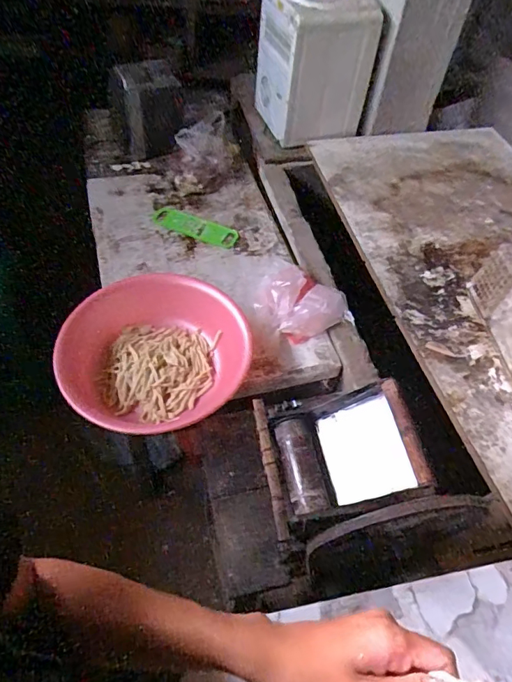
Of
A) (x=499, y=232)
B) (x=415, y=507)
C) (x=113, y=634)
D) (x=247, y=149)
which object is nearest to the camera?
(x=113, y=634)

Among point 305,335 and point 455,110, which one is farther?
point 455,110

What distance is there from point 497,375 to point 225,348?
657mm

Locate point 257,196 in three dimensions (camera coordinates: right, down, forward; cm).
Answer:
(0.4, -48.5, 158.1)

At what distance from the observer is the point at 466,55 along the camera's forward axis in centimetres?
177.0

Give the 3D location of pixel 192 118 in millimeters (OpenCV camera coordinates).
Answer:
(-226, -798, 1690)

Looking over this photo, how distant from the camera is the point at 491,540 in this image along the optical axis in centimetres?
93.9

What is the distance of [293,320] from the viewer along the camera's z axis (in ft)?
3.91

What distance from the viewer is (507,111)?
1.87 metres

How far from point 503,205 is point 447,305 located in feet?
1.98

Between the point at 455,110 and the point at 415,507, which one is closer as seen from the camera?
the point at 415,507

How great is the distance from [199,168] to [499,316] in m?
1.04

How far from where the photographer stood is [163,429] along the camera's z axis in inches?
35.71

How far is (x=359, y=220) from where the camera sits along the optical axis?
1.48 metres

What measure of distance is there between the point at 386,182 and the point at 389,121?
398 mm

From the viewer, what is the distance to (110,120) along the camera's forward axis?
1709 millimetres

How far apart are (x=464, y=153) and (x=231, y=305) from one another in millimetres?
1270

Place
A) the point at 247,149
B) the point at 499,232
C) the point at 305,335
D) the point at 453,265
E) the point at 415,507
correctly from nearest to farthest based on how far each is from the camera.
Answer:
the point at 415,507, the point at 305,335, the point at 453,265, the point at 499,232, the point at 247,149

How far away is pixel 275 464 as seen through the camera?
0.74 meters

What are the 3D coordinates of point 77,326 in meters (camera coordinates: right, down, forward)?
(-0.438, -0.035, 1.155)

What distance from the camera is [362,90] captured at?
5.936 ft

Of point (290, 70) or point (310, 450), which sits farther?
point (290, 70)

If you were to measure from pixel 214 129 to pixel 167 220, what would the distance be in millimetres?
457
